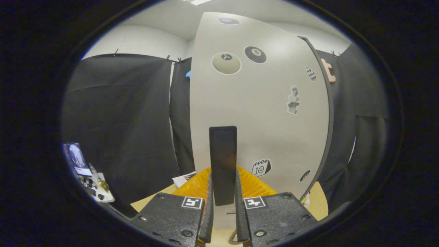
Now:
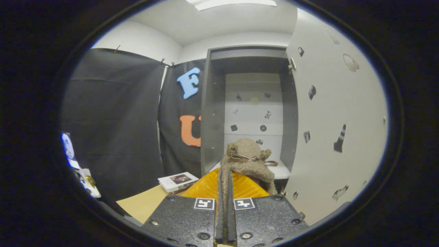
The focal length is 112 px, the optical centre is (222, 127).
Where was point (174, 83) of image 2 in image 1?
[183, 79]
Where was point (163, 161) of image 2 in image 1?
[178, 160]
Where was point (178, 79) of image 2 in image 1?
[187, 75]
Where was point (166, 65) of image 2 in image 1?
[172, 61]
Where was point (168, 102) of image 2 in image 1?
[179, 99]
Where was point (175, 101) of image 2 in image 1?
[186, 97]
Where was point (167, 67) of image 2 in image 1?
[173, 63]
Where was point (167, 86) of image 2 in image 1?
[176, 82]
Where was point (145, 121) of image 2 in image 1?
[157, 120]
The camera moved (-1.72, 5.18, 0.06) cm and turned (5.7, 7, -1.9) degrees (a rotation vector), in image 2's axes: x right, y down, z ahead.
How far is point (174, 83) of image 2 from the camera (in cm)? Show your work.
Match in image 1: (183, 79)
Lens distortion: too large to triangulate
Depth ≈ 104.4 cm
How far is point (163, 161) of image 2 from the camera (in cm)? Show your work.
Match in image 1: (178, 160)
Lens distortion: too large to triangulate
Depth ≈ 101.3 cm
